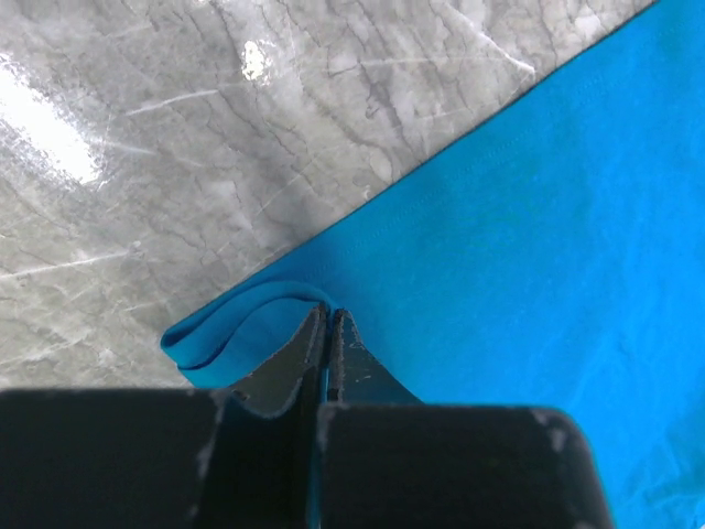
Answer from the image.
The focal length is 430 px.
Which object lies further away from the lens, the surface at (x=93, y=121) or the surface at (x=126, y=352)?
A. the surface at (x=126, y=352)
B. the surface at (x=93, y=121)
A
Please tell me whether the surface at (x=354, y=173) or the surface at (x=217, y=83) is farther from the camera.
A. the surface at (x=217, y=83)
B. the surface at (x=354, y=173)
B
Relative to the camera, is the surface at (x=407, y=446) nearer than the surface at (x=182, y=262)?
A. Yes
B. No
A
Distance of the surface at (x=64, y=345) from the lens?
A. 73.6cm
B. 17.3cm
C. 35.7cm
B
Estimate the true distance between the surface at (x=354, y=173) and the surface at (x=182, y=262).
A. 4.4cm
B. 7.8cm
B
